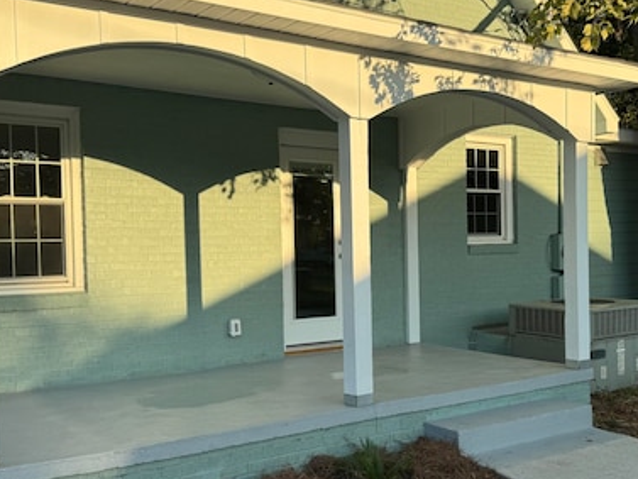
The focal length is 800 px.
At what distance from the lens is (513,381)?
6198 millimetres

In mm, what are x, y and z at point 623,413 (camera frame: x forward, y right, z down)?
(6887, 2710, 1550)

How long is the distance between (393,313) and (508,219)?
7.05ft

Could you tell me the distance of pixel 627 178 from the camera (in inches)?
453

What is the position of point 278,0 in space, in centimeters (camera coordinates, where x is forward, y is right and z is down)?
(492, -24, -144)

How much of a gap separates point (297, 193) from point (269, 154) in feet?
1.78

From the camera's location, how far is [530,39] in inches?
246

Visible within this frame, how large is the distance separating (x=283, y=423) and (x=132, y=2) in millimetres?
2647

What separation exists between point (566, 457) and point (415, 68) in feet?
9.87

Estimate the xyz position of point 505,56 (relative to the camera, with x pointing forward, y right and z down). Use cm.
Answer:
(607, 142, -139)

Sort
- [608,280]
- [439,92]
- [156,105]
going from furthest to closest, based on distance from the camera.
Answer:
[608,280], [156,105], [439,92]

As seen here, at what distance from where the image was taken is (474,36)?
5934 millimetres

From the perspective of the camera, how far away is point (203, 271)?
24.3 ft

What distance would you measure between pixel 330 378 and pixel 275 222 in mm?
1896

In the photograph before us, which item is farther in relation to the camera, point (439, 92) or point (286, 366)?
point (286, 366)

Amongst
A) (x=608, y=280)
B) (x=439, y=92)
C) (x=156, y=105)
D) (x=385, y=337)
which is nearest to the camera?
(x=439, y=92)

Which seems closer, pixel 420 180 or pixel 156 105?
pixel 156 105

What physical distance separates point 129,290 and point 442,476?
3.37m

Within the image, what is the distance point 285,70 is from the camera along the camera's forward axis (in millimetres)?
5273

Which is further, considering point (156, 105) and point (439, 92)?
point (156, 105)

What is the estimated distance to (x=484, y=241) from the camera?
31.3 ft

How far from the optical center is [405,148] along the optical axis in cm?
871

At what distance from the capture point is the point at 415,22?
5.61 m
